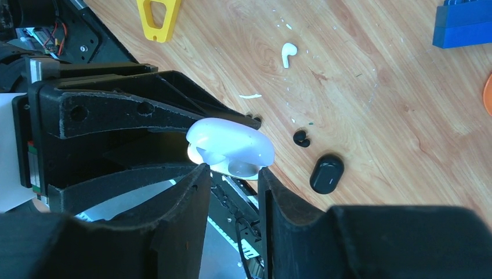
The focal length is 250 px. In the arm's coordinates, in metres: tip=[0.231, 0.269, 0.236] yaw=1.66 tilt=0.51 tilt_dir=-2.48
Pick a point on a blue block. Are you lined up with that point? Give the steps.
Blue block: pixel (474, 34)
Spot straight below the gripper: (287, 83)
Offset right in the image: about 0.175 m
Offset up in the image: about 0.065 m
Image right, in the arm's axes = (cos(yaw), sin(yaw)) = (cos(1.66), sin(1.66)) = (-0.089, 0.996)
Image up, in the arm's axes = (-sin(yaw), cos(yaw)) = (-0.996, -0.089)
Move = offset right * image right + offset up * image up = 0.175 * (-0.089, 0.996) + 0.065 * (-0.996, -0.089) = (-0.080, 0.169) m
New position = tip + move = (0.231, 0.269) + (-0.080, 0.169) = (0.151, 0.438) m
Length of the move = sqrt((-0.080)^2 + 0.169^2) = 0.187 m
Lined up (within 0.02 m)? 0.187 >= 0.02, so no
